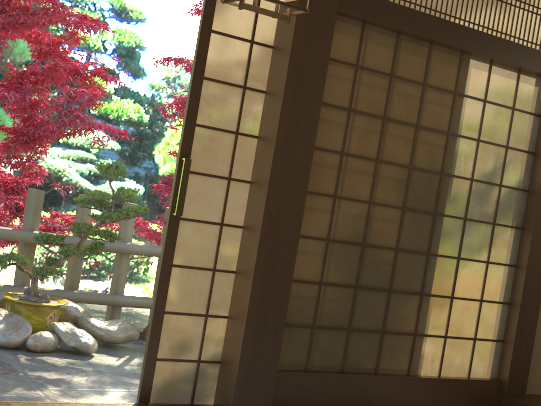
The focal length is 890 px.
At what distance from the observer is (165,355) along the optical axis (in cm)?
470

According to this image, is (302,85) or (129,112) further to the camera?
(129,112)

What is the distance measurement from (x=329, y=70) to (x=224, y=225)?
1.04 m

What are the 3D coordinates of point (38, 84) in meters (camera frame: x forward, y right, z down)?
(7.65, -2.01, -1.03)

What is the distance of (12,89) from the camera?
7.51 metres

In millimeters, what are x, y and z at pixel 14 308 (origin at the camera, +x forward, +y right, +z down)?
(6175, -1783, 735)

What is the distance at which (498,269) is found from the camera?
227 inches

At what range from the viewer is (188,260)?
15.5 feet

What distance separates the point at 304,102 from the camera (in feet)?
15.6

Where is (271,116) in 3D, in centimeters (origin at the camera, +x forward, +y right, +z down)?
(475, 1, -46)

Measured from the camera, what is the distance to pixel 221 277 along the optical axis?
483 centimetres

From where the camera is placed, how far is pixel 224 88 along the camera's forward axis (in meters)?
4.72

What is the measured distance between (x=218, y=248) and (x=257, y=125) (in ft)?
2.31

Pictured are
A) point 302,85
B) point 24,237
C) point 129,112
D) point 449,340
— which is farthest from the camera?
point 129,112

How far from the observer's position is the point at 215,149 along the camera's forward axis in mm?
4728

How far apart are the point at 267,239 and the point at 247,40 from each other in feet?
3.52

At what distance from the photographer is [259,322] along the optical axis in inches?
187

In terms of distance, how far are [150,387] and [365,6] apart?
237 centimetres

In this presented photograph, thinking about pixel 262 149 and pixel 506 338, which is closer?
pixel 262 149

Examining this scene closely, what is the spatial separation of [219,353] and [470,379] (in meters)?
1.77

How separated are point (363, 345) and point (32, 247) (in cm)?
294

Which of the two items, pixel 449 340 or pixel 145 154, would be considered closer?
pixel 449 340

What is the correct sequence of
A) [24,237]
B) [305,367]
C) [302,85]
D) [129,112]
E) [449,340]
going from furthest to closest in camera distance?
[129,112], [24,237], [449,340], [305,367], [302,85]
